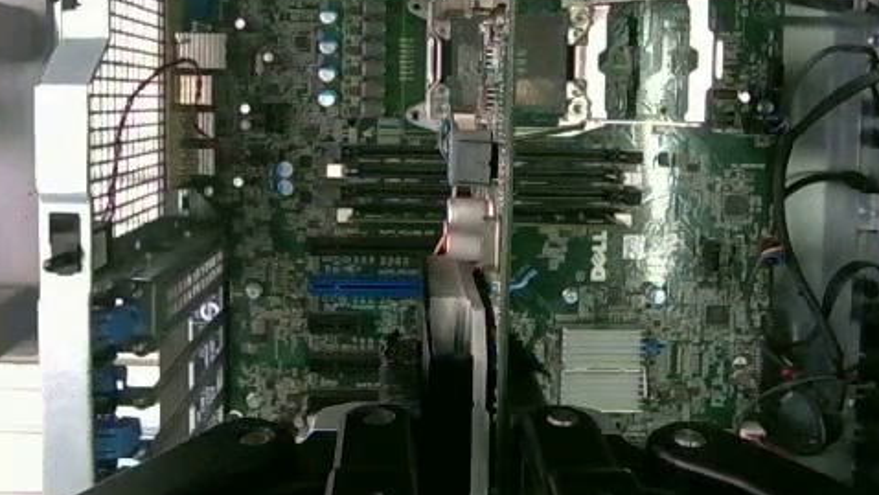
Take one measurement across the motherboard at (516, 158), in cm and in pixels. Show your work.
Real size ≈ 29.7 cm
Edges: (188, 153), (767, 163)
Apparent size = √((767 − 188)² + (163 − 153)²) = 579 px
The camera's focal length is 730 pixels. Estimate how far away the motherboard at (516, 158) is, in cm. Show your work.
Distance from the camera = focal length × real size ÷ apparent size = 730 × 29.7 ÷ 579 = 37.4 cm
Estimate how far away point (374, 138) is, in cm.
37.3
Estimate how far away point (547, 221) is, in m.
0.371
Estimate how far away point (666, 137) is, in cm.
37.6
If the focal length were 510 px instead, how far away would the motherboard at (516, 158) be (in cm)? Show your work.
Distance from the camera = focal length × real size ÷ apparent size = 510 × 29.7 ÷ 579 = 26.2 cm
